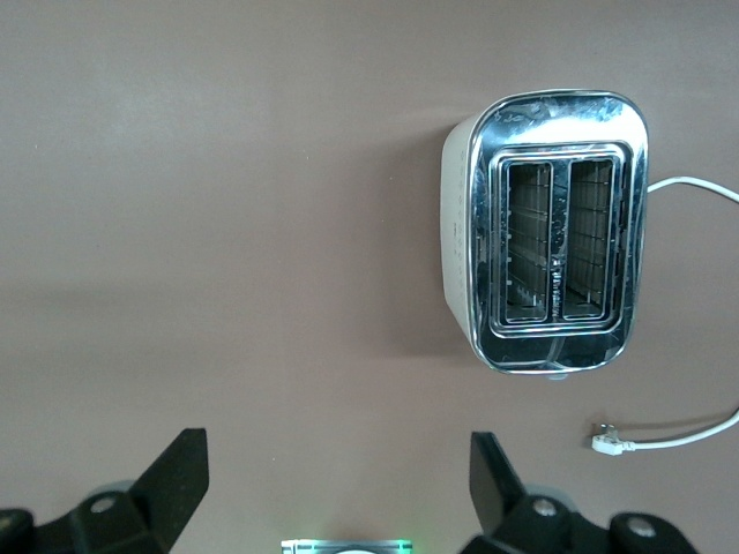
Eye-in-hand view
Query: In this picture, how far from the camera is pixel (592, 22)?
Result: about 51.2 centimetres
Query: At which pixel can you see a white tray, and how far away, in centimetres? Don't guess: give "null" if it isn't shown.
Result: null
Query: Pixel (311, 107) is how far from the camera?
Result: about 53.0 centimetres
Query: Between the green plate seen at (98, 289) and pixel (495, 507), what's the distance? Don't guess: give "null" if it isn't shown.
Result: null
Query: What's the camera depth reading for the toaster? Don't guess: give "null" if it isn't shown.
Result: about 38.5 centimetres
